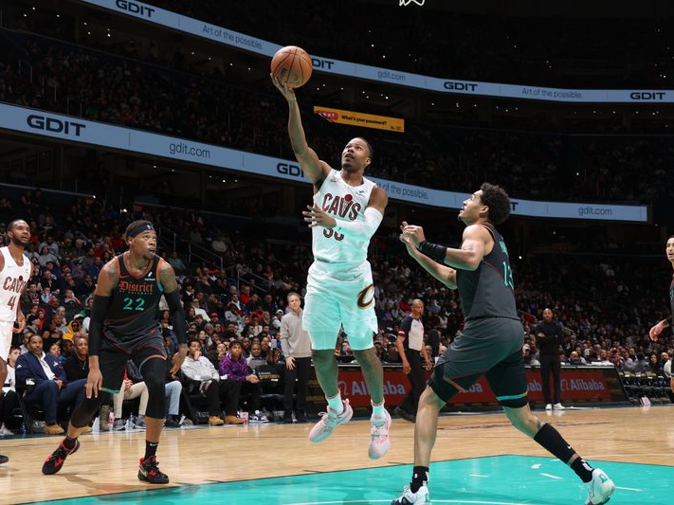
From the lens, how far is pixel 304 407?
540 inches

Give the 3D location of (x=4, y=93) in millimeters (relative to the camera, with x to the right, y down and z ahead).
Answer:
(-9410, -4505, 22682)

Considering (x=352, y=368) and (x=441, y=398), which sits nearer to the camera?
(x=441, y=398)

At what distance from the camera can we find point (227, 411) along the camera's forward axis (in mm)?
13205

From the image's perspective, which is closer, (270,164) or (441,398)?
(441,398)

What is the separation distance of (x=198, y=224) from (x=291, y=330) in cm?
1390

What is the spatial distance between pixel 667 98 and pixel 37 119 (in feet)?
101

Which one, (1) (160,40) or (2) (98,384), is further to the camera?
(1) (160,40)

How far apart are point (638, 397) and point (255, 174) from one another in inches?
570

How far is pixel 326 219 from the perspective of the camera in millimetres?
5651

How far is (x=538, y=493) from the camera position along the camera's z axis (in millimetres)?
5695

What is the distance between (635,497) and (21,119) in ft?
67.6

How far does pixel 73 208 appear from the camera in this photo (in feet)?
74.1

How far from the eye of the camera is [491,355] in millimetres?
5194

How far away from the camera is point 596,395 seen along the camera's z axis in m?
20.6

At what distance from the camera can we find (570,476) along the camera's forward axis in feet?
21.4

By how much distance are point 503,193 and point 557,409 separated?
43.4 ft

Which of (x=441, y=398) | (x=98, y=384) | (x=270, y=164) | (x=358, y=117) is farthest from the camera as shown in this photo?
(x=358, y=117)

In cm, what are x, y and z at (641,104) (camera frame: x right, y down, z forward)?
(1567, -762, 4074)

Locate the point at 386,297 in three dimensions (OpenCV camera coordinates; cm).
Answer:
(168, 155, 2707)

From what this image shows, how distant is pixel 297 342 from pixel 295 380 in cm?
92

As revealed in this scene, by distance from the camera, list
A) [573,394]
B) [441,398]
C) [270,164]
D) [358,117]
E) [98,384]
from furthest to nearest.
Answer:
[358,117], [270,164], [573,394], [98,384], [441,398]

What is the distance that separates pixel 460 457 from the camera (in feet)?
26.2
